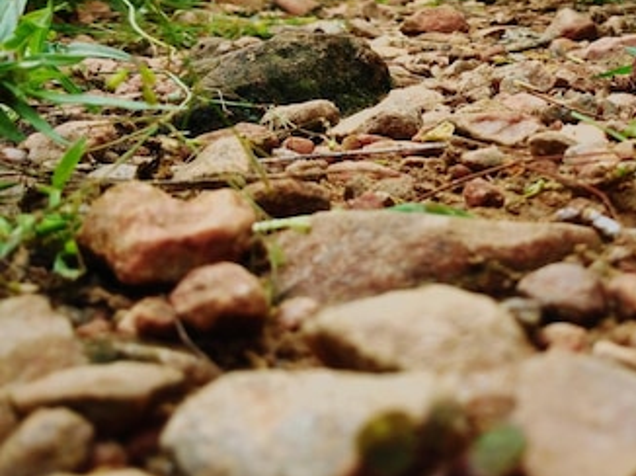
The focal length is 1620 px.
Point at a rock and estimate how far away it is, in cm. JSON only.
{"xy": [412, 250], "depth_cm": 74.1}
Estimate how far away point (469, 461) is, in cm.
57.6
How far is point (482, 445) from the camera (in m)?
0.581
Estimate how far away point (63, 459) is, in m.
0.602
